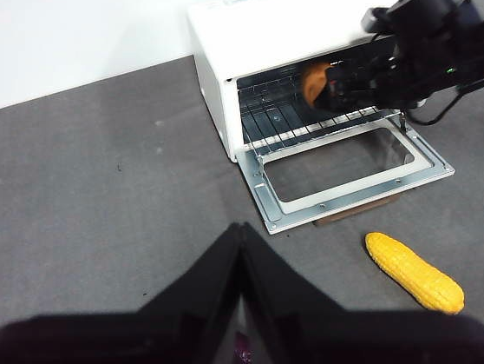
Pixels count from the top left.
**Question:** fingertips to the corn under 0.2 meters?
**Answer:** No.

